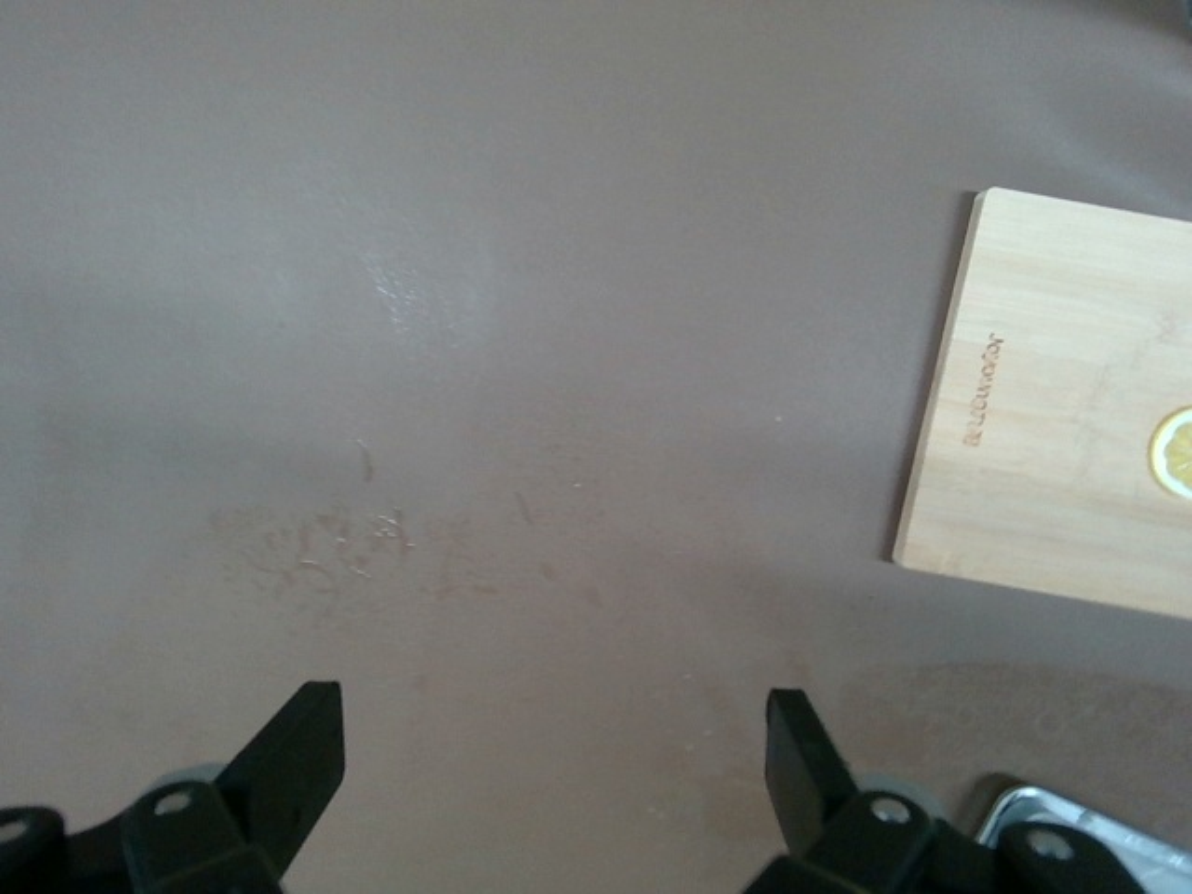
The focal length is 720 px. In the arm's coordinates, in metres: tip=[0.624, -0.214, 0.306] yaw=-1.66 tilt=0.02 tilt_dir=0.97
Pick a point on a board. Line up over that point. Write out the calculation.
Board: at (1062, 449)
Going straight down, the gripper lands at: (595, 512)
Error right in the picture ≈ 0.296 m
Error up in the picture ≈ 0.038 m
Picture right, in the arm's axes = (cos(yaw), sin(yaw)) = (cos(-1.66), sin(-1.66)) = (-0.089, -0.996)
Picture up, in the arm's axes = (-sin(yaw), cos(yaw)) = (0.996, -0.089)
Move = error right × picture right + error up × picture up = 0.296 × (-0.089, -0.996) + 0.038 × (0.996, -0.089) = (0.012, -0.298) m
New position = tip + move = (0.624, -0.214) + (0.012, -0.298) = (0.636, -0.512) m
Distance to move = √(0.012² + (-0.298)²) = 0.298 m
Lined up before moving (within 0.02 m)? 0.298 ≥ 0.02, so no
